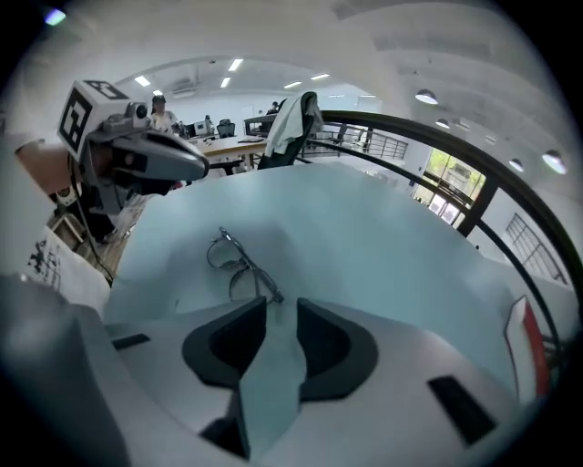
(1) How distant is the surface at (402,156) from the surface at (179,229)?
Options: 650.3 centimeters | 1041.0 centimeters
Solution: 650.3 centimeters
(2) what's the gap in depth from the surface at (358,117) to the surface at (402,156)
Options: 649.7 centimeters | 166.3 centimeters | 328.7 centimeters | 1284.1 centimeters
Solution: 328.7 centimeters
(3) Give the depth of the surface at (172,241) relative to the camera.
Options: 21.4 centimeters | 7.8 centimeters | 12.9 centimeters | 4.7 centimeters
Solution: 21.4 centimeters
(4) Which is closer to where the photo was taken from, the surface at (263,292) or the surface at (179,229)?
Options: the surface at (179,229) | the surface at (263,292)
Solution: the surface at (263,292)
